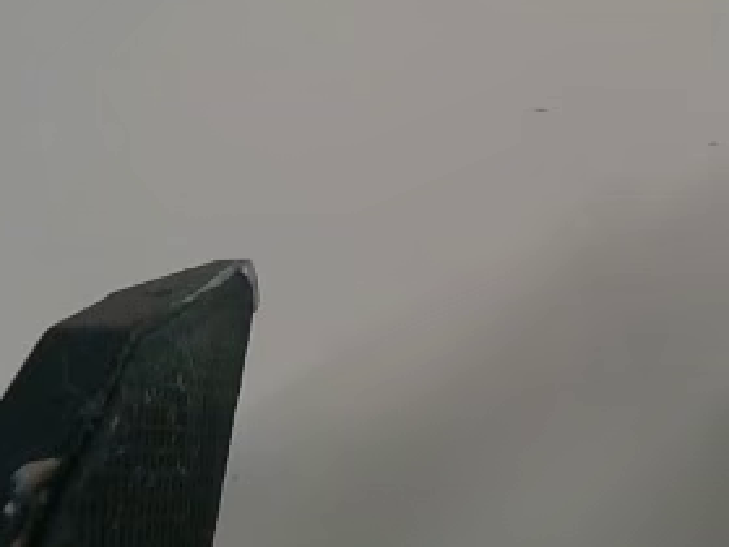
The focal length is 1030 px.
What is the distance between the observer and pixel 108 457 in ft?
0.235

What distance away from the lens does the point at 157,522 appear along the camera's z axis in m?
0.080

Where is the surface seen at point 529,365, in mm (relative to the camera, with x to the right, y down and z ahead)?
(25, 14, 155)

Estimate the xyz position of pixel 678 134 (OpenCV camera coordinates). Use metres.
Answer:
(0.054, -0.024, 0.173)

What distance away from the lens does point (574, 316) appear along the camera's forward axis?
159 mm

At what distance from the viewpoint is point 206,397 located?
0.302ft

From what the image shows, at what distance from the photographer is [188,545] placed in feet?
0.284

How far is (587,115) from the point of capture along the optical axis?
7.08 inches

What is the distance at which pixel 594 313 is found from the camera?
6.24 inches

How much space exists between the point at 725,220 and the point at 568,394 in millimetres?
40

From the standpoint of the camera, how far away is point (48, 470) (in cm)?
6.8

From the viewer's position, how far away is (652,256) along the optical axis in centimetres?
16.2

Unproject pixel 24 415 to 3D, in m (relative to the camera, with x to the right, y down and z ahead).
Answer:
(-0.022, 0.009, 0.072)
